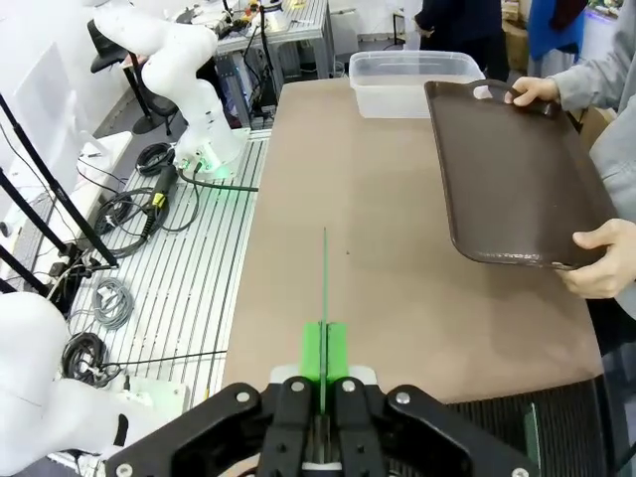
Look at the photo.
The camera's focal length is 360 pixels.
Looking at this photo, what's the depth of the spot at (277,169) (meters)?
The depth is 0.759 meters.
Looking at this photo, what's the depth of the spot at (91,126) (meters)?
About 2.637 meters.
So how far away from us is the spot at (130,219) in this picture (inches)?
Around 37.2 inches.
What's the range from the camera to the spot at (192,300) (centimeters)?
The depth is 75.3 centimeters.
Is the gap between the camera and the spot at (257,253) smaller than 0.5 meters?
No.
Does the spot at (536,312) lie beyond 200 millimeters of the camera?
Yes.
